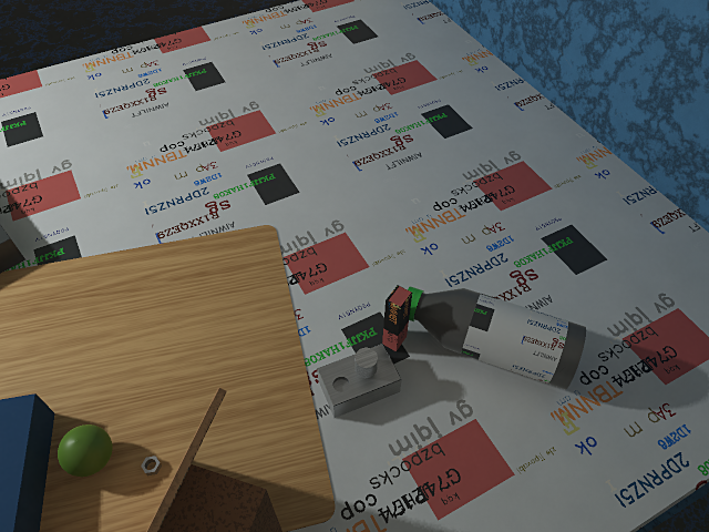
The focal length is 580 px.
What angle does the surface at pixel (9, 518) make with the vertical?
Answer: Approximately 89°.
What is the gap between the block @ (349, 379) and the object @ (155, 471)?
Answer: Approximately 14.3cm.
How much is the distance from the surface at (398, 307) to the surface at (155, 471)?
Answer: Approximately 23.4cm.
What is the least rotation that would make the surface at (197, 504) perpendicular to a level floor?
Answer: Approximately 90°.
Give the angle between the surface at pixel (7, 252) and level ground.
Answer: Approximately 90°.
